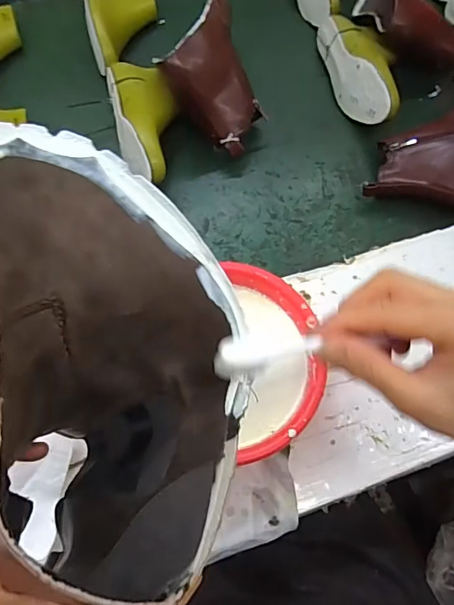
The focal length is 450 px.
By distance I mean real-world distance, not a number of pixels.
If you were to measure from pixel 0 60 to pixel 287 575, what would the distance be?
33.42 inches

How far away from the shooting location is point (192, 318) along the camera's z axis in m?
0.253

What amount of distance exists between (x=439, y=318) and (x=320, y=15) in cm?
70.9

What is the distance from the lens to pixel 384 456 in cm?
45.9

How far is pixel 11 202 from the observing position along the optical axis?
22.0cm

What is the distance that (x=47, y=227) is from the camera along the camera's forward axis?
0.235 m

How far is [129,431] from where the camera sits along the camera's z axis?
0.295 m

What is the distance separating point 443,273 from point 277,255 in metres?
0.203

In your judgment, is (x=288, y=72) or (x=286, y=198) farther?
(x=288, y=72)

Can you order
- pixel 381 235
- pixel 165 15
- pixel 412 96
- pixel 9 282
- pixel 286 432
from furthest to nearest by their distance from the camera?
pixel 165 15, pixel 412 96, pixel 381 235, pixel 286 432, pixel 9 282

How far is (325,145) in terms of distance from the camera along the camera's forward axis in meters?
0.682

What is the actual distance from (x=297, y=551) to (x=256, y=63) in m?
0.745

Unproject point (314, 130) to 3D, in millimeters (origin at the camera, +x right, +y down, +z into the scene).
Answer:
(135, -267, 697)

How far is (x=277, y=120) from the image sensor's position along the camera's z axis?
709 mm

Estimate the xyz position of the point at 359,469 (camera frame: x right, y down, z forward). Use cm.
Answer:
(13.4, 16.9, 45.6)

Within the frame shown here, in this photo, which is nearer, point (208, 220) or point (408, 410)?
point (408, 410)

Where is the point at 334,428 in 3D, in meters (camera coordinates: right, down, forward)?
(0.112, 0.131, 0.469)

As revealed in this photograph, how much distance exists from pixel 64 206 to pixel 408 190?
495 mm

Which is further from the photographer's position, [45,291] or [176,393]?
[176,393]

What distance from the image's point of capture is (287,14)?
2.800 feet

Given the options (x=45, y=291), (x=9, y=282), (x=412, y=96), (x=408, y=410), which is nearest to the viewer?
(x=9, y=282)

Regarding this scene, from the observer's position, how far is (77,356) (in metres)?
0.244

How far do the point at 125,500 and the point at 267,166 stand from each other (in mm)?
523
